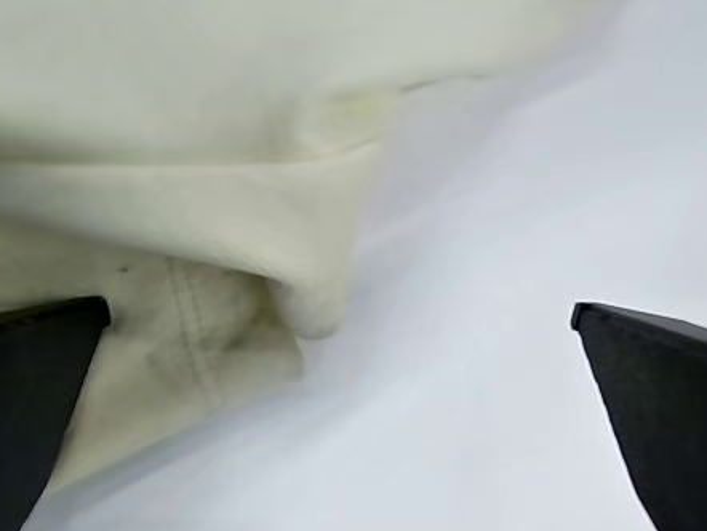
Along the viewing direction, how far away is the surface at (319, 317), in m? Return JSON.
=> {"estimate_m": 0.095}
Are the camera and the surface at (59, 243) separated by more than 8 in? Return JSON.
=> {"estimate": false}
